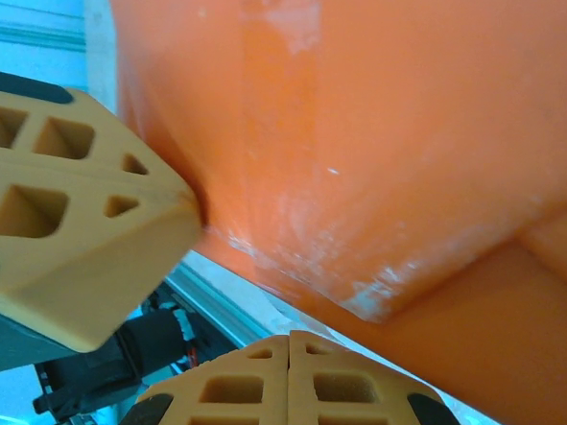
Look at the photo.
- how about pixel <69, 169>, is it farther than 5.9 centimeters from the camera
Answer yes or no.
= Yes
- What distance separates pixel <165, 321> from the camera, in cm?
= 41.1
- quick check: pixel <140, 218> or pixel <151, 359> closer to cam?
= pixel <140, 218>
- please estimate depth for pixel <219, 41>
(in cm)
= 6.7
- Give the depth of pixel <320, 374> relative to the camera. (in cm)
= 7.2
